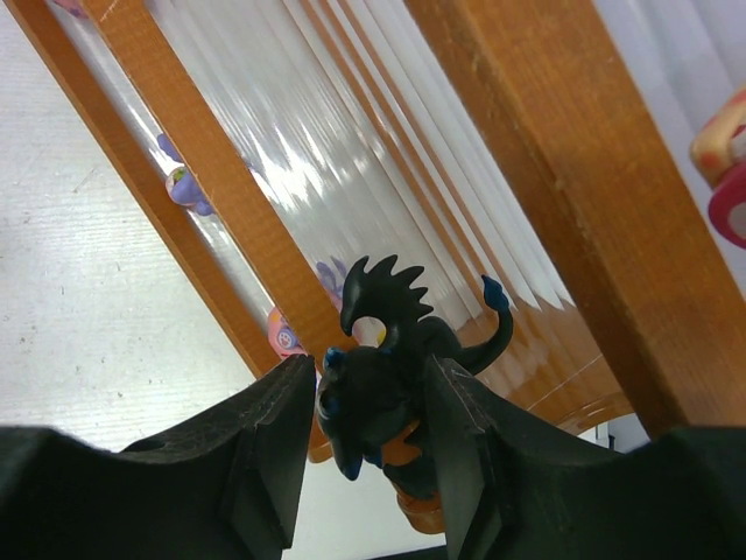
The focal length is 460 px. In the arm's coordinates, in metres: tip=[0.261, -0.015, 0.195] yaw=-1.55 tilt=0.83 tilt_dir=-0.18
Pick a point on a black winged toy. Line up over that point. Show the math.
Black winged toy: pixel (386, 375)
Going straight down, the gripper lands at: (352, 328)
Error right in the picture ≈ 0.010 m
Error up in the picture ≈ -0.015 m
Picture right, in the arm's axes = (cos(yaw), sin(yaw)) = (cos(-1.55), sin(-1.55)) = (0.021, -1.000)
Picture up, in the arm's axes = (-sin(yaw), cos(yaw)) = (1.000, 0.021)
Move = error right × picture right + error up × picture up = 0.010 × (0.021, -1.000) + (-0.015) × (1.000, 0.021) = (-0.015, -0.010) m
Goal = tip + move = (0.261, -0.015) + (-0.015, -0.010) = (0.246, -0.025) m
Length of the move = √((-0.015)² + (-0.010)²) = 0.018 m
Lined up to begin with (within 0.02 m)? 0.018 < 0.02, so yes
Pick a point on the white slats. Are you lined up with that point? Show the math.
White slats: pixel (386, 140)
Going straight down, the gripper lands at: (352, 328)
Error right in the picture ≈ 0.058 m
Error up in the picture ≈ 0.111 m
Picture right, in the arm's axes = (cos(yaw), sin(yaw)) = (cos(-1.55), sin(-1.55)) = (0.021, -1.000)
Picture up, in the arm's axes = (-sin(yaw), cos(yaw)) = (1.000, 0.021)
Move = error right × picture right + error up × picture up = 0.058 × (0.021, -1.000) + 0.111 × (1.000, 0.021) = (0.112, -0.056) m
Goal = tip + move = (0.261, -0.015) + (0.112, -0.056) = (0.373, -0.071) m
Length of the move = √(0.112² + (-0.056)²) = 0.125 m
Lined up (within 0.02 m)? 0.125 ≥ 0.02, so no
